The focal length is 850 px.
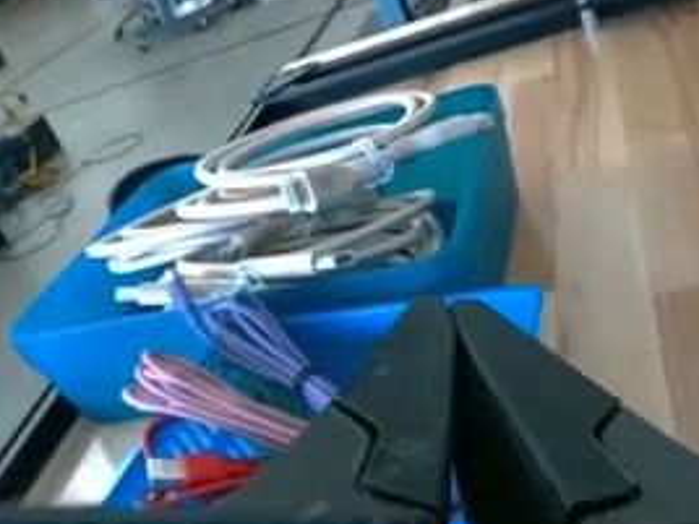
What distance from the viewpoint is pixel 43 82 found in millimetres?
5094

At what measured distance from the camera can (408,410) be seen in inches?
2.95

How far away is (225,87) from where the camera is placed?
13.185 feet

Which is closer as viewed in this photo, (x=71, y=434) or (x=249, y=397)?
(x=249, y=397)

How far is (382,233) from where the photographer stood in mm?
407

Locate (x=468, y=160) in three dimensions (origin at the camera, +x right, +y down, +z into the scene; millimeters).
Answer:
(71, -61, 497)

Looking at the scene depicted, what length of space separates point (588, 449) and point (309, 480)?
0.074ft

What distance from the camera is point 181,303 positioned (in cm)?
37.2

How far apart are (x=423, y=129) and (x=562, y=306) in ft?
0.364

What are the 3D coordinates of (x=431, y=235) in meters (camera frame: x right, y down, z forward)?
(0.043, -0.014, 0.435)

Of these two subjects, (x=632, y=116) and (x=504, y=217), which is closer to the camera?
(x=504, y=217)

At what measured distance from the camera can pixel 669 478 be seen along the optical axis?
6.3 cm

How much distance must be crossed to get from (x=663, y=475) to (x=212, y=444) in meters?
0.309

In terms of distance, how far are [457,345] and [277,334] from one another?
10.48 inches

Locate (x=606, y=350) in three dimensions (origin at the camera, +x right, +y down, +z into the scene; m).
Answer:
(0.110, 0.038, 0.360)

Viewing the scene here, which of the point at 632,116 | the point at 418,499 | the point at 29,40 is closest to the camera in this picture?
the point at 418,499

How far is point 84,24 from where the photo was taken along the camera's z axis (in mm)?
5332

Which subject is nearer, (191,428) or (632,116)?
(191,428)

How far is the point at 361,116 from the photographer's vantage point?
502 millimetres

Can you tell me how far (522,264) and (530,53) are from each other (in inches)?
12.16

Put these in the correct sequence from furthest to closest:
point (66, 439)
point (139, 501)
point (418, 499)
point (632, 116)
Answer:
point (632, 116) → point (66, 439) → point (139, 501) → point (418, 499)

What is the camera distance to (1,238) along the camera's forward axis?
350.1cm

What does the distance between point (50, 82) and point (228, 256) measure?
5.114 metres
